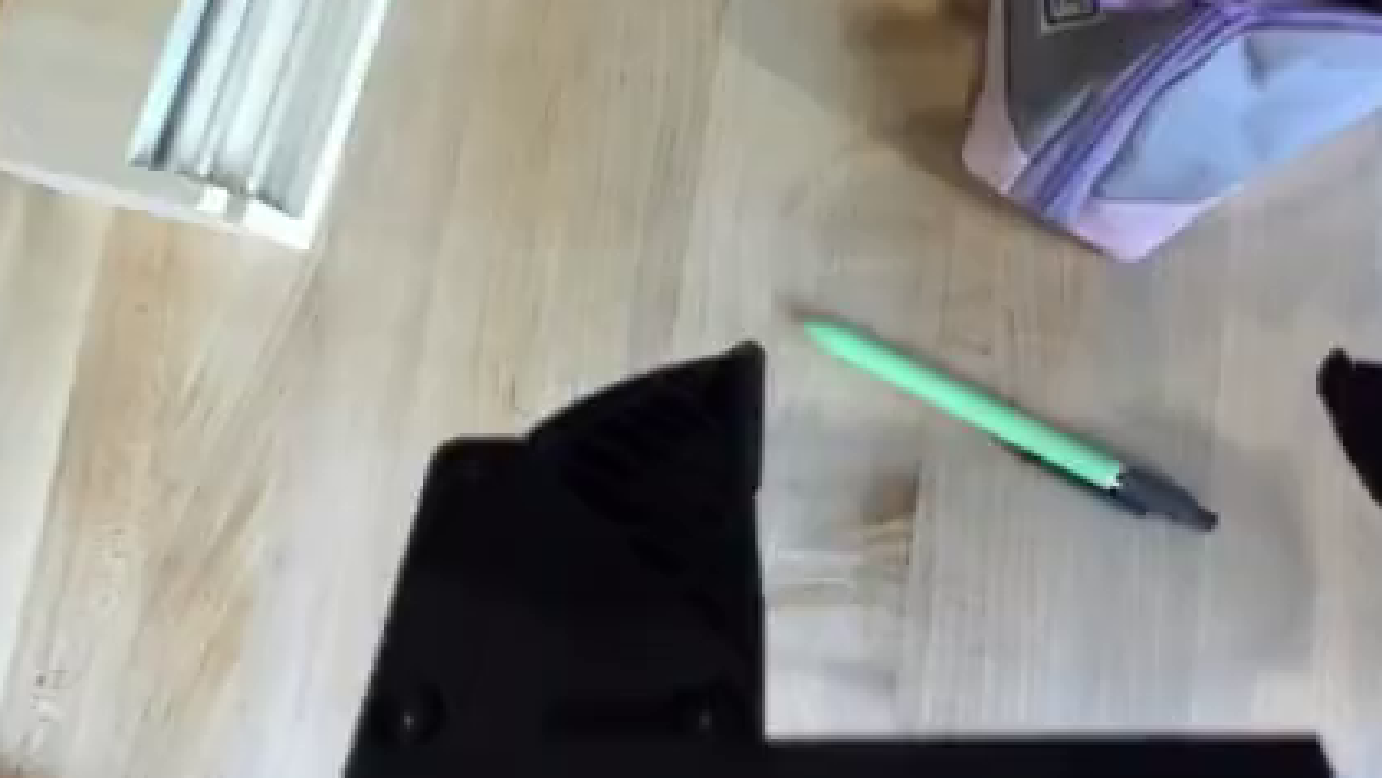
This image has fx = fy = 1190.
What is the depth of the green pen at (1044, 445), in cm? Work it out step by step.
True size ≈ 14.3 cm
Edges: (809, 334), (1213, 525)
Apparent size = √((1213 − 809)² + (525 − 334)²) = 447 px
Depth = focal length × true size / apparent size = 1190 × 14.3 / 447 = 38.1 cm
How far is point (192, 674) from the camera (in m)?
0.424
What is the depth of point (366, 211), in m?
0.445
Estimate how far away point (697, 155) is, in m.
0.429
